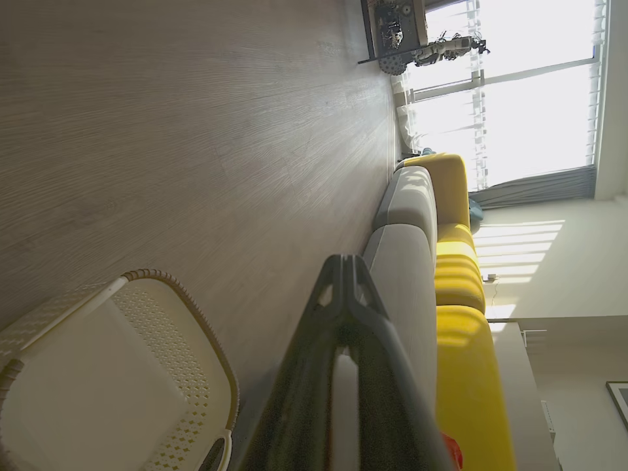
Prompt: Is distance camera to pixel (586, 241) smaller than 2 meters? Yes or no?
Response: no

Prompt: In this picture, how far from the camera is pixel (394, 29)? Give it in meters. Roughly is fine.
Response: 3.0 meters

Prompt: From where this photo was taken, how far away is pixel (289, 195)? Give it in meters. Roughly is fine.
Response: 1.1 meters

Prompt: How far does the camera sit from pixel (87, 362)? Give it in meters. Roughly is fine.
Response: 0.4 meters

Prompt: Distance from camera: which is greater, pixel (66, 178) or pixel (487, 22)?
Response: pixel (487, 22)

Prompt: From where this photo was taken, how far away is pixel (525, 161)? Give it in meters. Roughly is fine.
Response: 3.6 meters

